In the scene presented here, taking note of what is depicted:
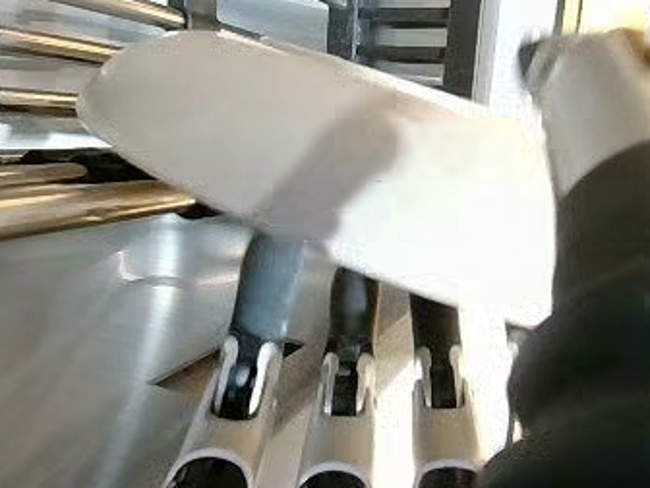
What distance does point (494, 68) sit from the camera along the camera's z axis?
0.279 meters

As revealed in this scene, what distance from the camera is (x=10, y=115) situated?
0.151 m

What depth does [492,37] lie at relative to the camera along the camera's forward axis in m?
0.275

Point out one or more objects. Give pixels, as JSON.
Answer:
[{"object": "plate", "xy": [339, 163]}]

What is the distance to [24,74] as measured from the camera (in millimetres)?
162

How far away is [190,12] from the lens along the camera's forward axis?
0.652 ft
